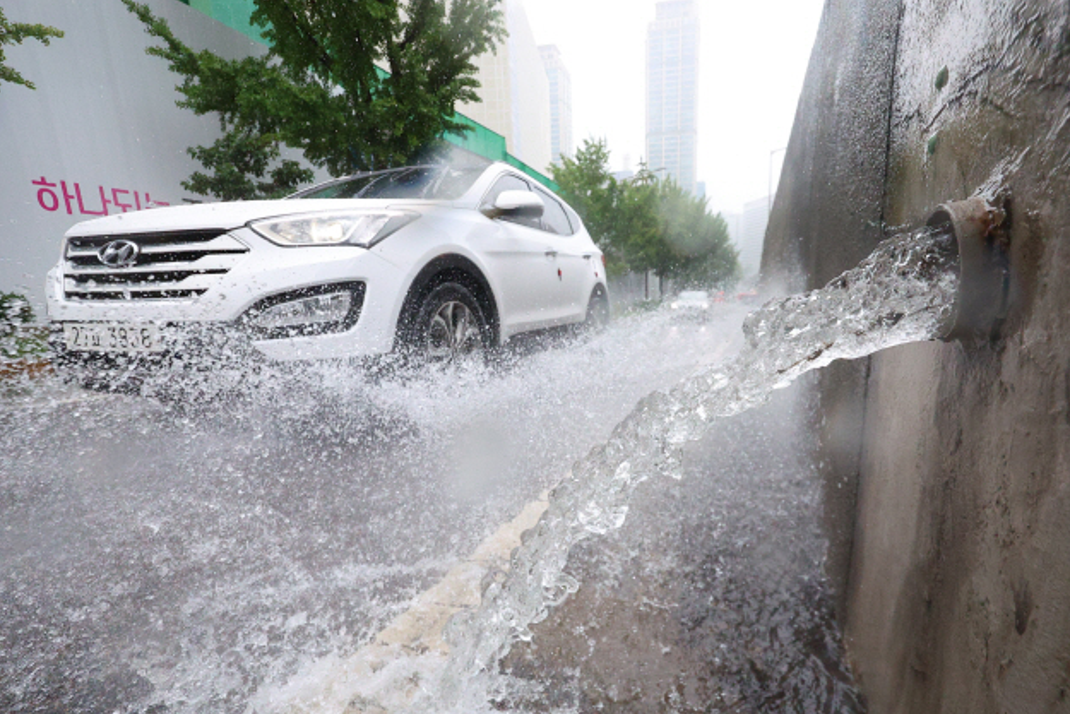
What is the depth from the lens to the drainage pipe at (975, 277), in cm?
97.2
